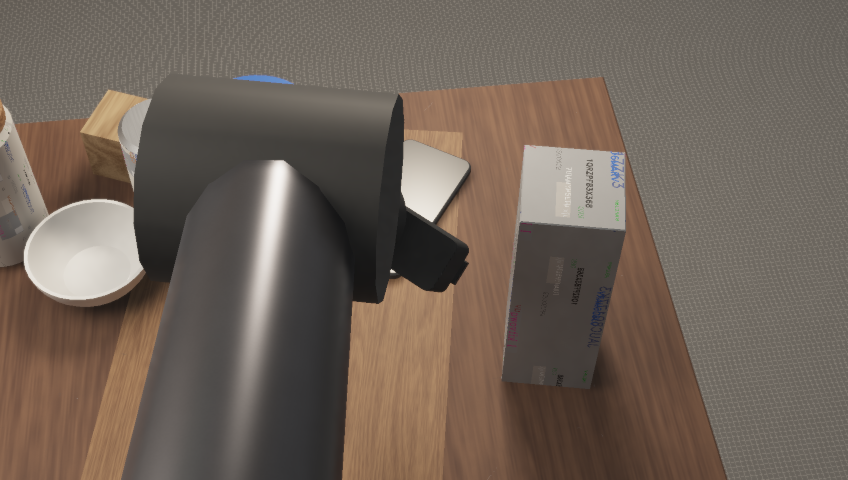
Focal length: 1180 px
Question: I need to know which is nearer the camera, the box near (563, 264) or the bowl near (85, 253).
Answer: box

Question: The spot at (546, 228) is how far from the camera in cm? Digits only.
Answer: 77.9

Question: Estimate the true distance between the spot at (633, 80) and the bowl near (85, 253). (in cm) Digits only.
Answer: 168.8

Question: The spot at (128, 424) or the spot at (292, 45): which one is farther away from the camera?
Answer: spot at (292, 45)

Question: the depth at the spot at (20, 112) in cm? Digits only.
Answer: 241.3

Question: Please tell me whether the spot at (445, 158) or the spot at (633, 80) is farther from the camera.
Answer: spot at (633, 80)

